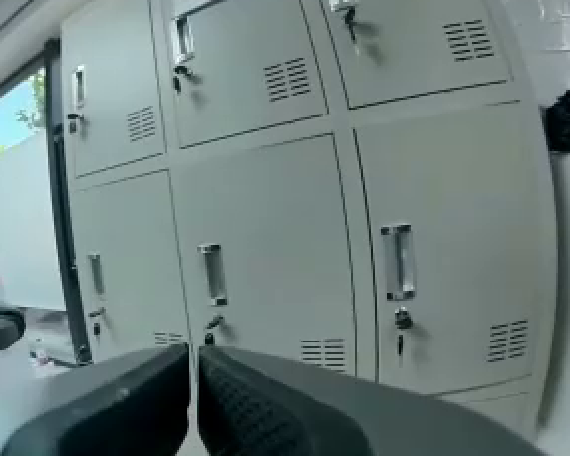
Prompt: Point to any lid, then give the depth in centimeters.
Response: I can't spot any lid.

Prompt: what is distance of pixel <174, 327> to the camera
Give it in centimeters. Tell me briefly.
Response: It's 55.7 centimetres away.

